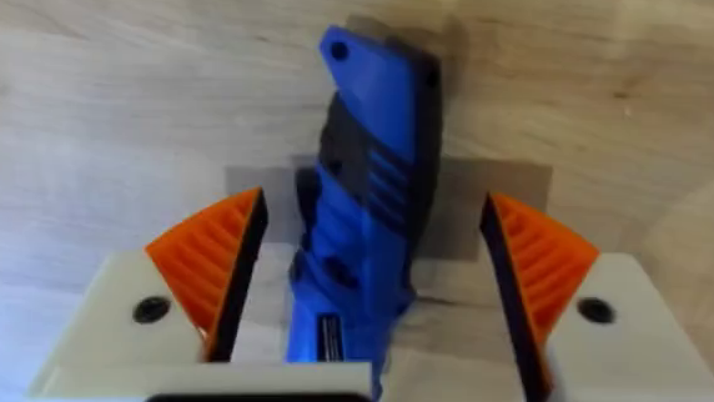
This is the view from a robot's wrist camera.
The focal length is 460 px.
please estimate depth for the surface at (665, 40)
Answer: 0.175 m
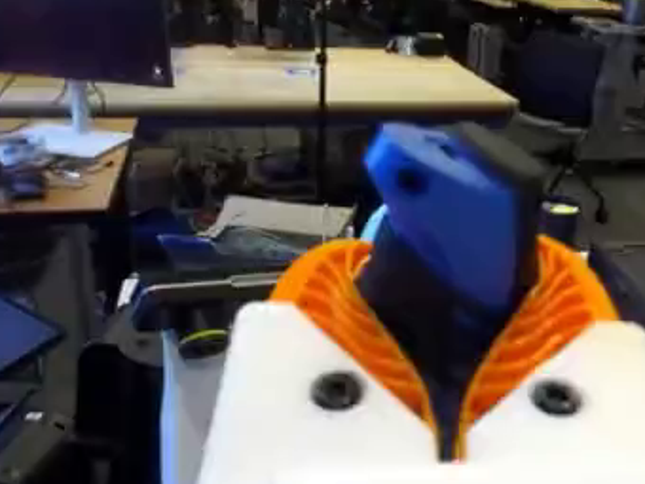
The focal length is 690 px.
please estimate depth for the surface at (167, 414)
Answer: 0.293 m
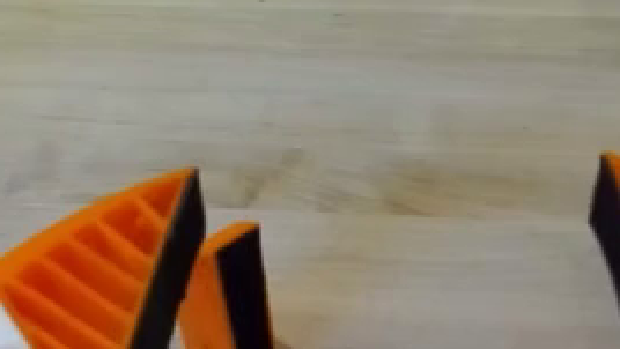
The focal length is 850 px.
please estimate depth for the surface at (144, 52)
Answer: 0.520 m
